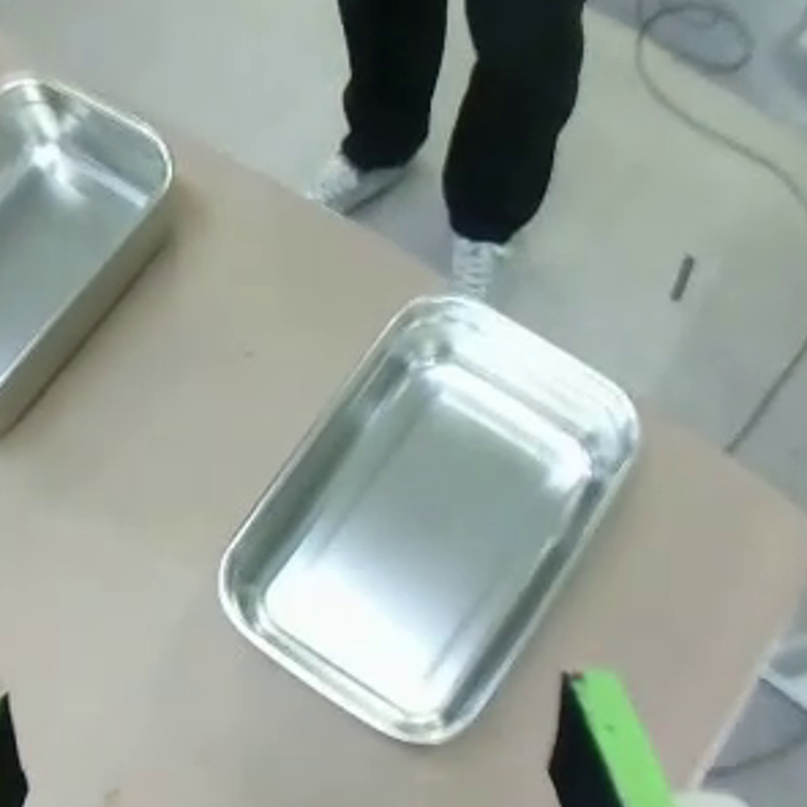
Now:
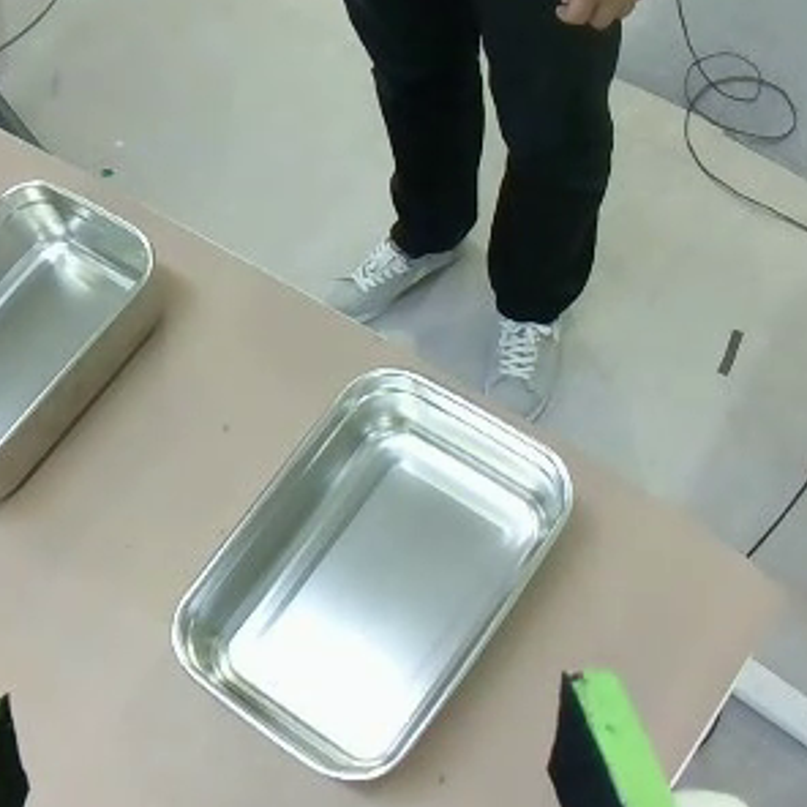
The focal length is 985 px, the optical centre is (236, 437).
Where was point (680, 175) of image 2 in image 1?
[630, 99]
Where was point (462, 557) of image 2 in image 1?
[510, 498]
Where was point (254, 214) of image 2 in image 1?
[196, 123]
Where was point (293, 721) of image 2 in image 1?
[338, 675]
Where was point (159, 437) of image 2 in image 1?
[176, 365]
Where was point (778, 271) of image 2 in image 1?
[730, 200]
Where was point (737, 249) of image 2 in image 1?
[689, 176]
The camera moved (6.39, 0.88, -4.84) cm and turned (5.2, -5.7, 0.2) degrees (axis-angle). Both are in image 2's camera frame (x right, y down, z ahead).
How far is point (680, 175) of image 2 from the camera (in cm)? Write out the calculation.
In image 1: (630, 99)
Lens distortion: too large to triangulate
Estimated depth ≈ 161.6 cm
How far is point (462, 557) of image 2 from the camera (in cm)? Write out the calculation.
In image 1: (510, 498)
Lens distortion: small
With the camera's turn undone = (510, 498) rotated by (-5.2, 5.7, -0.2) degrees = (623, 591)
Parallax in x = 623 − 462 = 161 px
Pixels from centre = 623 − 236 = 387 px
Depth = (focal length × move right − pixels from centre × move ahead) ÷ parallax = (985 × 6.39 − 387 × (-4.84)) ÷ 161 = (6294.15 − (-1873.08)) ÷ 161 = 8167.23 ÷ 161 = 50.7 cm
